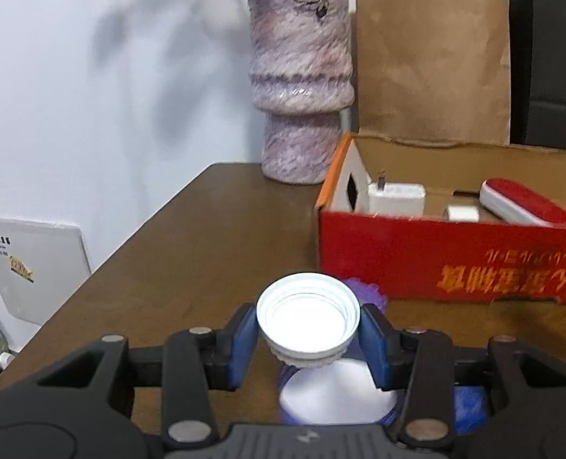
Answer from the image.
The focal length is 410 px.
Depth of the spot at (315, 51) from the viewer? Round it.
around 43 centimeters

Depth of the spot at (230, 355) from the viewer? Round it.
around 11 centimeters

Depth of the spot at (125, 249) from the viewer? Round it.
around 38 centimeters

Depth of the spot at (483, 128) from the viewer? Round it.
around 46 centimeters

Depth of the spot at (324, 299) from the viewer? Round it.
around 16 centimeters

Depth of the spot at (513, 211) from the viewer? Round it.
around 36 centimeters

